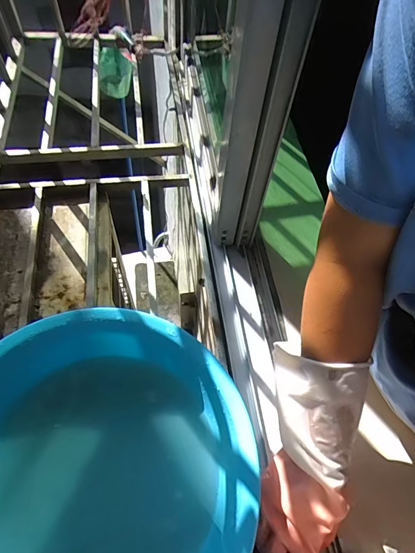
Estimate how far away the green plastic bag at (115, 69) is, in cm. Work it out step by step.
Edge pixels: (116, 46), (113, 98)
True size ≈ 16.1 cm
Size in pixels = √((116 − 113)² + (98 − 46)²) = 52 px
Focal length ≈ 360 px
Distance from the camera = focal length × true size / size in pixels = 360 × 16.1 / 52 = 111.5 cm
